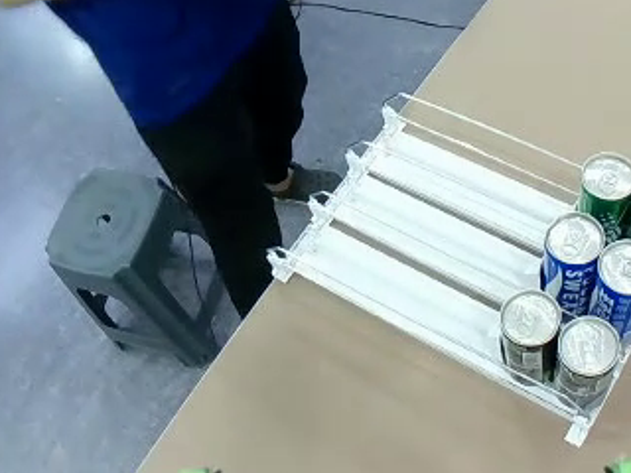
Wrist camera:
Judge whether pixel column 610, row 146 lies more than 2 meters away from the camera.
No.
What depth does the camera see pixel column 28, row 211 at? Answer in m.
It's roughly 2.227 meters from the lens.
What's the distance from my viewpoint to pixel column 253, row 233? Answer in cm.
129.1 centimeters from the camera.
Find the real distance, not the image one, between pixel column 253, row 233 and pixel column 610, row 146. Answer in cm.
Approximately 69.9 centimeters.
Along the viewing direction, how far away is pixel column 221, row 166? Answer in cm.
Approximately 114.4 centimeters.
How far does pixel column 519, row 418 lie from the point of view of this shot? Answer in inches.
The camera is 25.6 inches from pixel column 519, row 418.
